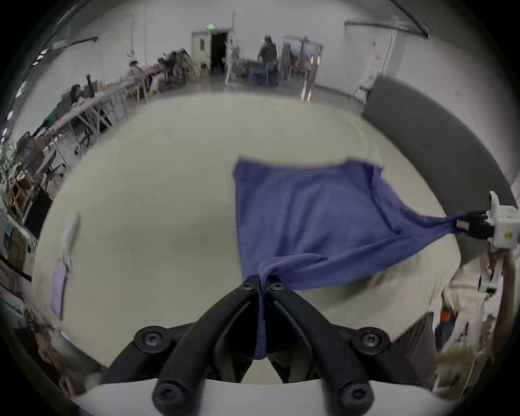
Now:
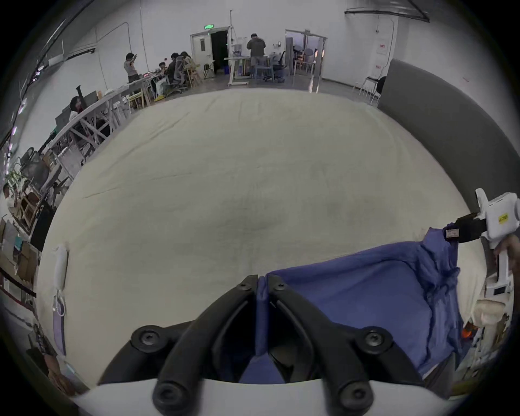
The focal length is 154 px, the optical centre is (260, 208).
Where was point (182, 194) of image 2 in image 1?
[192, 174]
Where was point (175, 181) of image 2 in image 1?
[186, 165]
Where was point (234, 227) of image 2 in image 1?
[233, 197]
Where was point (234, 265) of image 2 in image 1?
[232, 221]
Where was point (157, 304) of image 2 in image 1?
[170, 251]
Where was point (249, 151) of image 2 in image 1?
[244, 147]
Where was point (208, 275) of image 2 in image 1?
[213, 227]
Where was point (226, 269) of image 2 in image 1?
[227, 223]
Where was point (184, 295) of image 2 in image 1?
[194, 243]
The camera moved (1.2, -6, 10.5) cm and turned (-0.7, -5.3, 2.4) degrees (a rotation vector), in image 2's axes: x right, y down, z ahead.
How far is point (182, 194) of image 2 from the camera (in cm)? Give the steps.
In image 1: (192, 174)
Lens distortion: too large to triangulate
Depth by eye ≈ 29.3 cm
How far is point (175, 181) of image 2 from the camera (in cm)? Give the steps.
In image 1: (186, 165)
Lens distortion: too large to triangulate
Depth by eye ≈ 31.5 cm
